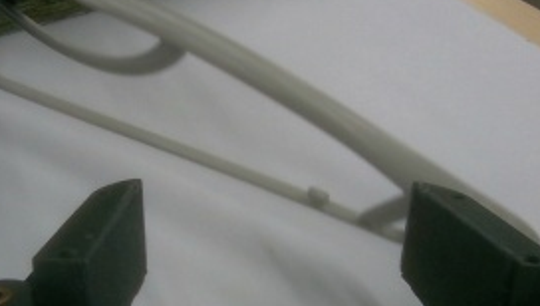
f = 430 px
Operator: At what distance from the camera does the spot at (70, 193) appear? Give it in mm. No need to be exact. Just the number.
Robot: 242
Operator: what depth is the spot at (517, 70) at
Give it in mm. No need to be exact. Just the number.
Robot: 357
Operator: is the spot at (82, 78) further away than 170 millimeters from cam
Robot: yes
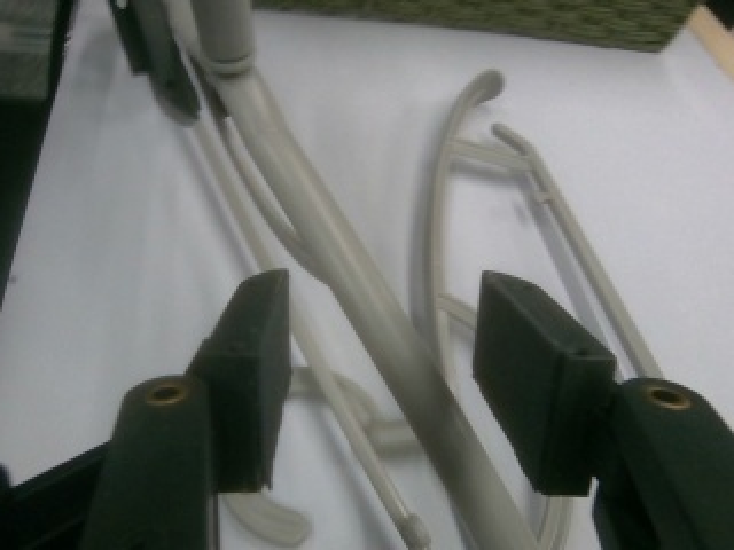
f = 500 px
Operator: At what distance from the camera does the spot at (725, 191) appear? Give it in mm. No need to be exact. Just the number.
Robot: 335
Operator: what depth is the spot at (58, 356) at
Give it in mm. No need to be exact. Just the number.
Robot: 183
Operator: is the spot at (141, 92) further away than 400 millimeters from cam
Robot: no
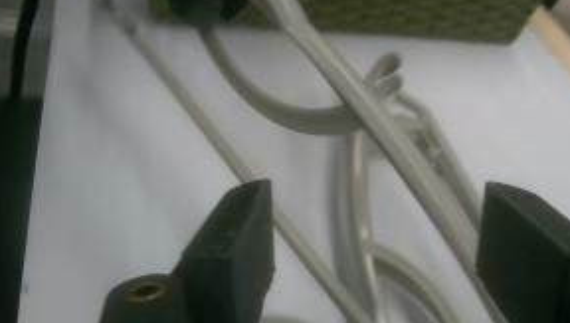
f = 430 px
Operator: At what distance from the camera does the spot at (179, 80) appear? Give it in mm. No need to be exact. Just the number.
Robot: 331
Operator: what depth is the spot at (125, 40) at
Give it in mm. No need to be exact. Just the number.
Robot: 348
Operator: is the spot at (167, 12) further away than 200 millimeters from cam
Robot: yes
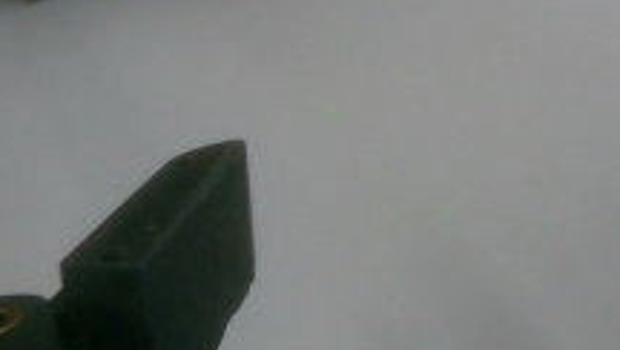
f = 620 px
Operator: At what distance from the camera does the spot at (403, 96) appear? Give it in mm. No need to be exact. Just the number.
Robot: 264
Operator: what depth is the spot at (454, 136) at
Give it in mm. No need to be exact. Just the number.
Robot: 244
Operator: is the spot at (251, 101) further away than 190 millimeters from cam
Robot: yes
